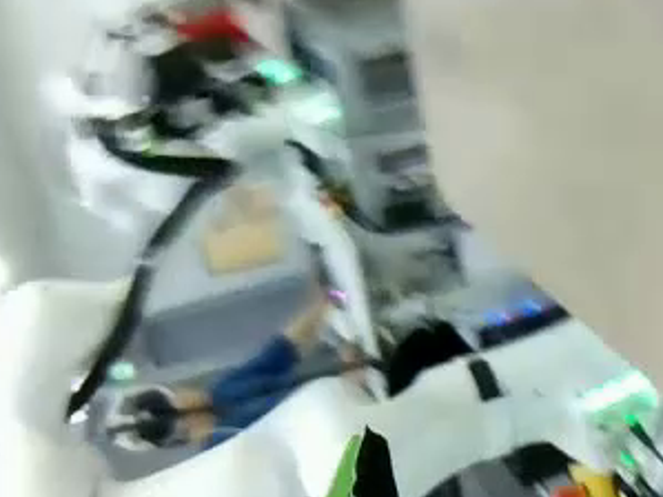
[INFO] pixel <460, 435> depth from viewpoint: 0.79 m.
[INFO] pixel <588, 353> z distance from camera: 0.83 m.
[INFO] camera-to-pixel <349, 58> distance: 2.15 m.
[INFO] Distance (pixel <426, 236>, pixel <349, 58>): 0.60 m.
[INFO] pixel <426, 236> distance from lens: 2.43 m.
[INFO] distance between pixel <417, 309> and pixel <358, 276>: 0.26 m.
